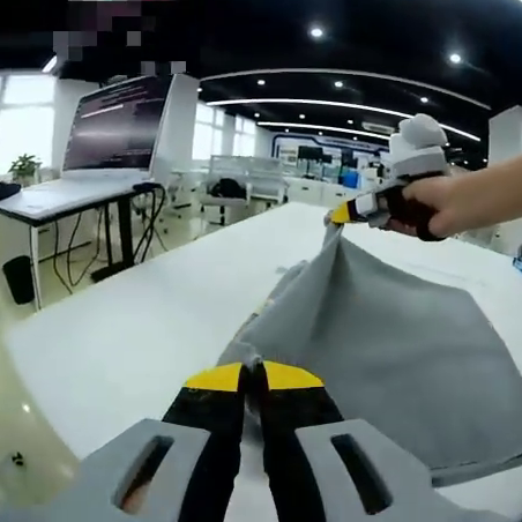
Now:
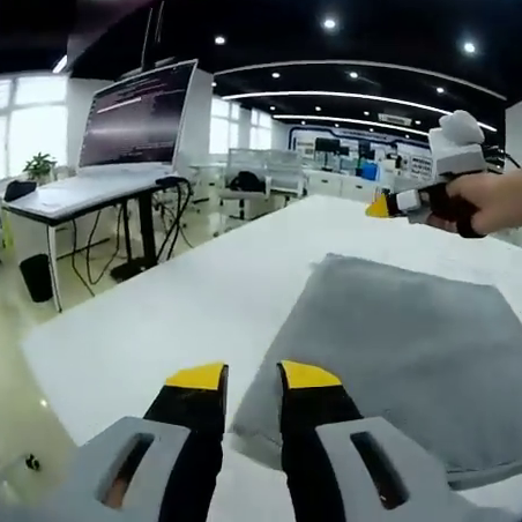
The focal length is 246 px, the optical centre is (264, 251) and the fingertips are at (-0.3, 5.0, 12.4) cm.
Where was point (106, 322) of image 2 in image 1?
[83, 318]
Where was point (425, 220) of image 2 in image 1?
[385, 223]
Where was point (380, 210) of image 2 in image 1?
[342, 215]
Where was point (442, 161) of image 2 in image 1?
[400, 164]
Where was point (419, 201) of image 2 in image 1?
[376, 204]
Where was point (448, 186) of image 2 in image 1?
[405, 189]
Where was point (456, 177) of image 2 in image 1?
[414, 180]
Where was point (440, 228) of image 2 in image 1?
[401, 232]
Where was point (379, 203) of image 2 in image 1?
[341, 208]
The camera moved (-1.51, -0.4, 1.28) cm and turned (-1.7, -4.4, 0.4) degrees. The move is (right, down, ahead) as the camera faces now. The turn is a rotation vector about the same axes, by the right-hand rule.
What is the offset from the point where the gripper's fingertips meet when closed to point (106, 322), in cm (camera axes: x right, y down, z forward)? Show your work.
In image 1: (83, 318)
Lens distortion: too large to triangulate
Depth by eye ≈ 21.7 cm
Right of the camera ≈ -16.9 cm
Down from the camera ≈ 7.6 cm
Offset = (right, down, depth) − fingertips = (-16.9, 7.6, 21.7) − (-0.3, 5.0, 12.4) = (-16.6, 2.6, 9.3) cm
Would the fingertips close on that exact spot? no
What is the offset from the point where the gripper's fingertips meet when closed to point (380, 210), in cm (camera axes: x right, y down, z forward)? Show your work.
In image 1: (342, 215)
Lens distortion: too large to triangulate
Depth by eye ≈ 30.1 cm
Right of the camera ≈ 15.7 cm
Down from the camera ≈ -5.5 cm
Offset = (right, down, depth) − fingertips = (15.7, -5.5, 30.1) − (-0.3, 5.0, 12.4) = (16.0, -10.5, 17.7) cm
Would the fingertips close on that exact spot? no
